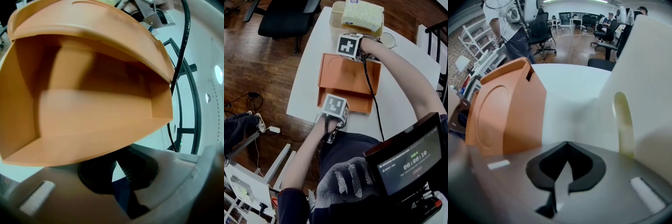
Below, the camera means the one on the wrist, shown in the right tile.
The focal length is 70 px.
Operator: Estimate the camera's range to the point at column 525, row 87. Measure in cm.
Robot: 8 cm, roughly.
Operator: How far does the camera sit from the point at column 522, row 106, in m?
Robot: 0.08 m, roughly.
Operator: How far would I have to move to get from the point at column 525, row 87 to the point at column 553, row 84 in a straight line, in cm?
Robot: The distance is about 9 cm.
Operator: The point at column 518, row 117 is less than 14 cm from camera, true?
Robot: yep
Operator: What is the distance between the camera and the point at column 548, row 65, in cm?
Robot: I'd say 18 cm.
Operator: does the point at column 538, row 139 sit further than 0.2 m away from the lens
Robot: nope
